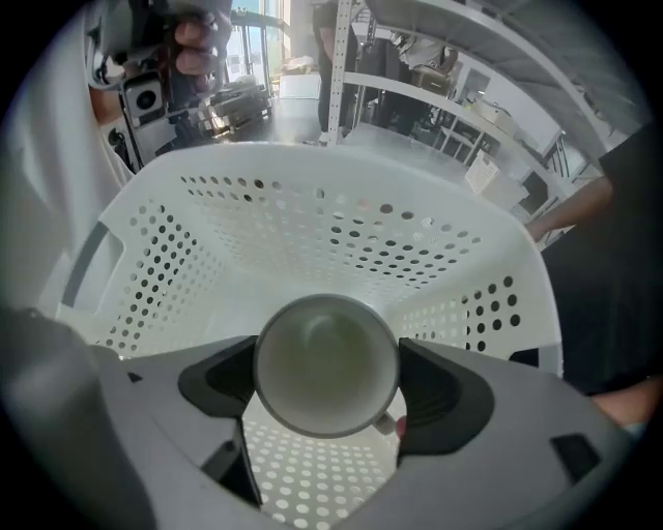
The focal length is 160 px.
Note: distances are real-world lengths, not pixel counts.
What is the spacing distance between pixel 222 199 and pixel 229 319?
195 millimetres

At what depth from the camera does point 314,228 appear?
14.3 centimetres

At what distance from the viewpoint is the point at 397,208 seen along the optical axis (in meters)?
0.104

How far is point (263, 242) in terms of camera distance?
7.11 inches

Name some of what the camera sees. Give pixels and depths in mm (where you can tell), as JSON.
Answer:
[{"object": "cup", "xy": [325, 361]}, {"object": "basket", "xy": [312, 233], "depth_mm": 149}]

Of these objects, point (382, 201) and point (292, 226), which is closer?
point (382, 201)

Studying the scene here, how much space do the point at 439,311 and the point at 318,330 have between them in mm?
159

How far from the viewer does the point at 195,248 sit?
178 mm

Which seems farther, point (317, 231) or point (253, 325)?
point (253, 325)

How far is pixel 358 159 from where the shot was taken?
0.082 meters

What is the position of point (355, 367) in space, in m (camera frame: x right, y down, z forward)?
(0.012, 0.051, 0.068)

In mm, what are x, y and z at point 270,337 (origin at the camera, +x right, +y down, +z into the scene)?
(-30, 38, 72)

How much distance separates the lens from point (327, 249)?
165mm

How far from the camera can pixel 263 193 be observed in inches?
4.67

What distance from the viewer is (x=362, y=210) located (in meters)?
0.114

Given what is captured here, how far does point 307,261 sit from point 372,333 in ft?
0.446

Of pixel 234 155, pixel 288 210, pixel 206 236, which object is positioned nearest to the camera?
pixel 234 155

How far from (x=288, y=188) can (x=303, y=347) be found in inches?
4.26
